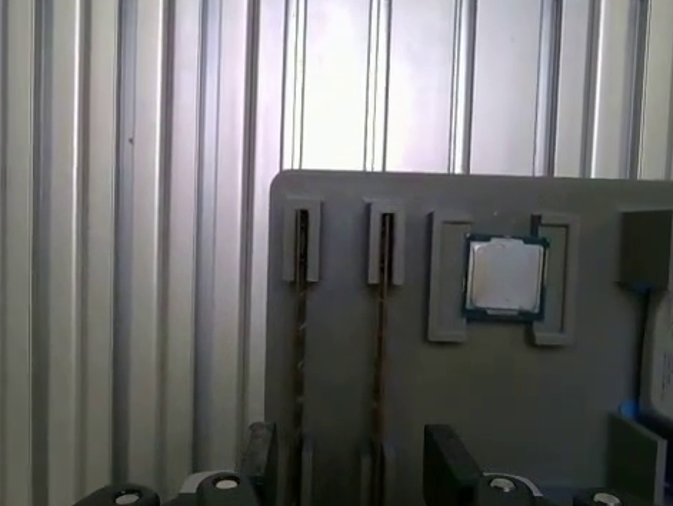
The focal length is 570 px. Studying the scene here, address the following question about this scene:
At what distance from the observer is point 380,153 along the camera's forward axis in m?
0.264

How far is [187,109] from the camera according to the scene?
0.863ft

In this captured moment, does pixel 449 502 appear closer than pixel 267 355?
Yes

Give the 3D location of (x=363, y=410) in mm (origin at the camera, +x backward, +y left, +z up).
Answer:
(-261, -12, -73)

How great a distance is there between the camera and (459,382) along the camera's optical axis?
26.2cm

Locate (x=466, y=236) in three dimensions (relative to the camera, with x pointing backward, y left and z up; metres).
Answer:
(-0.250, -0.057, 0.007)

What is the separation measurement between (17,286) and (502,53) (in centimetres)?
25.4

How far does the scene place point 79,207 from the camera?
263mm

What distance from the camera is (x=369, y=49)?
0.264m

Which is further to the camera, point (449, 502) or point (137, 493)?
point (449, 502)

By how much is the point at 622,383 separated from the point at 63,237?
0.886ft

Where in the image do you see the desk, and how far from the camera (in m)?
[67,200], 0.263 m

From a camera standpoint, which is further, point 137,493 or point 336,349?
point 336,349

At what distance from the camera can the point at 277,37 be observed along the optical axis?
263 millimetres

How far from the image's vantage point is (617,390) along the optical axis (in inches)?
10.32

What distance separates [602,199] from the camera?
0.260 metres

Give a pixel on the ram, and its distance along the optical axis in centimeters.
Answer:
(382, 343), 25.5 centimeters

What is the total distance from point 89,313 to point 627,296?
251 mm

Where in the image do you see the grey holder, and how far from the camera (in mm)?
[497,402], 262 mm

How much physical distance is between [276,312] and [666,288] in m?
0.162
